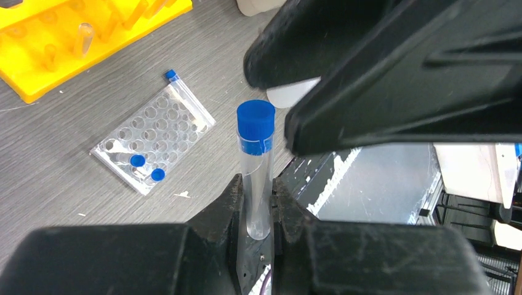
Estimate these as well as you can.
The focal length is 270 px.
What distance along the pointing axis separates the jaws from the yellow rack at (60,34)? Roughly is fine. -> 19 centimetres
From the wrist camera view, how far is the small blue-capped tube at (256,110) from the fingertips? Roughly is fine. -> 7 centimetres
How far apart sideways are the gripper tips and the yellow rack at (60,34), and in what direction? Roughly is fine. -> 21 centimetres left
